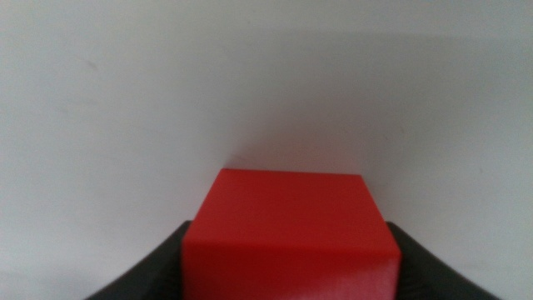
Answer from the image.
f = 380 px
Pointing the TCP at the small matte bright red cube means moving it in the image up.
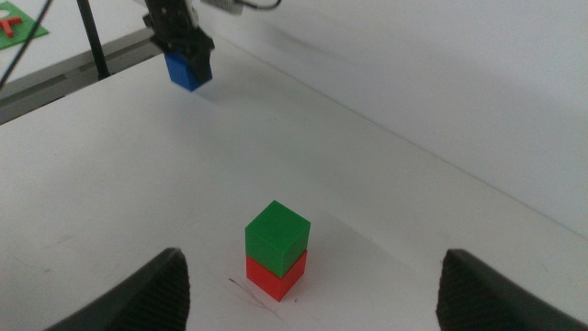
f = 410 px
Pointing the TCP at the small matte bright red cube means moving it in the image down.
